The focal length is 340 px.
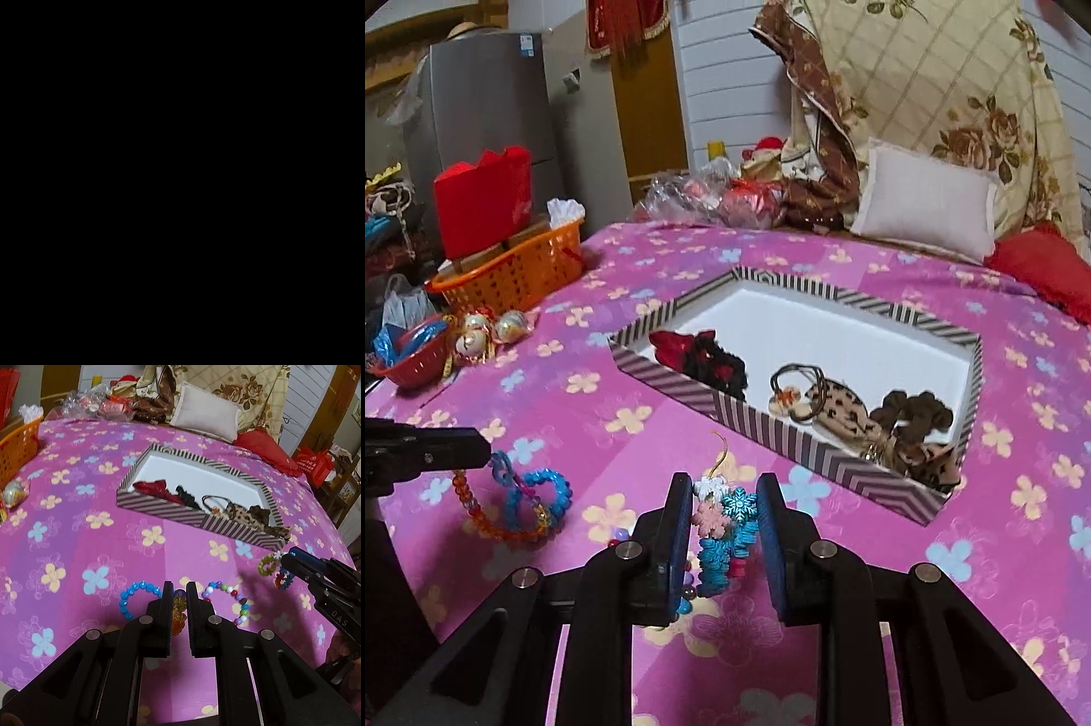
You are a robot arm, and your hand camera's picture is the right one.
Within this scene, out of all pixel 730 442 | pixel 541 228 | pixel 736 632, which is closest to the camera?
pixel 736 632

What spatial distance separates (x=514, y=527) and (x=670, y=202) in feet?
2.951

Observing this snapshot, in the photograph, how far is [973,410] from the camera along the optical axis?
0.213m

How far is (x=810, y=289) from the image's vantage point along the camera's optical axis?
41.2 cm

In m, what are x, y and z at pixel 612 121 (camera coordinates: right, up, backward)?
(-0.500, 1.110, -1.221)

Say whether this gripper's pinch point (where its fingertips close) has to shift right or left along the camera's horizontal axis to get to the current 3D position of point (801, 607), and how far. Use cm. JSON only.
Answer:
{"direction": "right", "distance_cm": 1.9}

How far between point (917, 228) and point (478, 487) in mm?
997

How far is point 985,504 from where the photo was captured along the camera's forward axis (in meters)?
0.182

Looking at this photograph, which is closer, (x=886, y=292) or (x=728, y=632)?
(x=728, y=632)

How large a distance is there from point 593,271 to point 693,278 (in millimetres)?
244

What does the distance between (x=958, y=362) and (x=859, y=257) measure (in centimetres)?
31.8

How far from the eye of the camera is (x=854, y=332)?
37.1cm

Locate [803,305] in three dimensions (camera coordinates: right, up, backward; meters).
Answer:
(0.096, 0.072, -0.425)

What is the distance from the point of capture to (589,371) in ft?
1.174

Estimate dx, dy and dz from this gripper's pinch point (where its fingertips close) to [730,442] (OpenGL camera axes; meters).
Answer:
(0.005, -0.012, -0.134)

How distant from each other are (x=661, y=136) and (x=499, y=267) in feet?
3.502

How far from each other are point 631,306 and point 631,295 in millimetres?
70

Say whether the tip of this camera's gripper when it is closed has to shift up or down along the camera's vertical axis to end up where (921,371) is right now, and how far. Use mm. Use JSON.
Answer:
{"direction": "up", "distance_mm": 44}

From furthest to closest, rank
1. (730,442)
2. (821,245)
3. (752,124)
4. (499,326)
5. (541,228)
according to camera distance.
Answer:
(752,124) > (821,245) > (541,228) > (499,326) > (730,442)

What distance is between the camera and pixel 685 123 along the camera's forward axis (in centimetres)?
111.5

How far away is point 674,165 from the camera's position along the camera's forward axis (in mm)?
1240

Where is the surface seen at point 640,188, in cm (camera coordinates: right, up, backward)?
(-38.4, 79.1, -137.7)

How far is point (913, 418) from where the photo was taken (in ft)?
0.740

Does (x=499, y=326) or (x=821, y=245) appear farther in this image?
(x=821, y=245)

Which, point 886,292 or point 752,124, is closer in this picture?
point 886,292

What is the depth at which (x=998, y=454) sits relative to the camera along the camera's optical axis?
0.705ft

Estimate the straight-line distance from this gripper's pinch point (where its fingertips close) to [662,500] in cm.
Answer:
11.3
